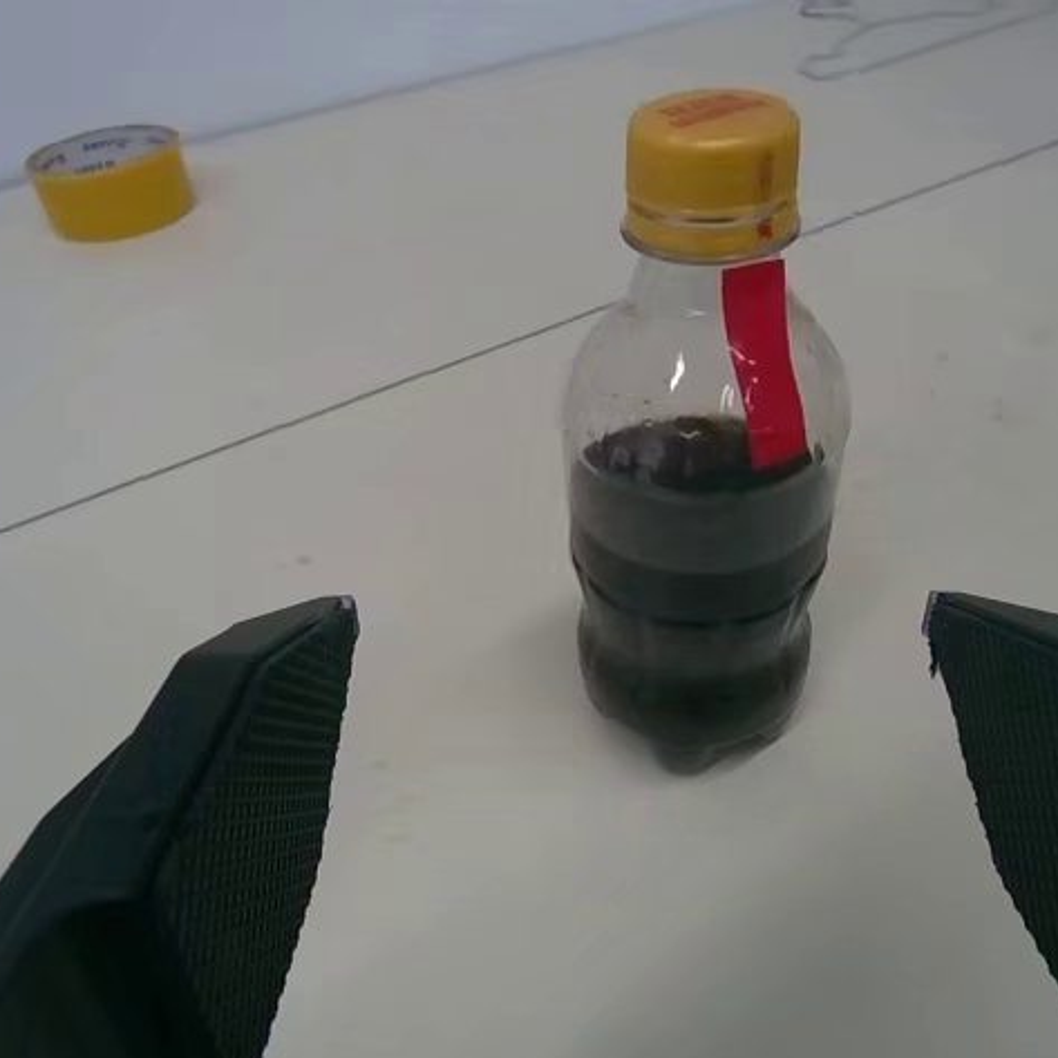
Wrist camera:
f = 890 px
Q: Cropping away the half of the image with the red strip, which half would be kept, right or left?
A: Left.
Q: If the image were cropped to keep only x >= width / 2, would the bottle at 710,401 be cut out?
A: No.
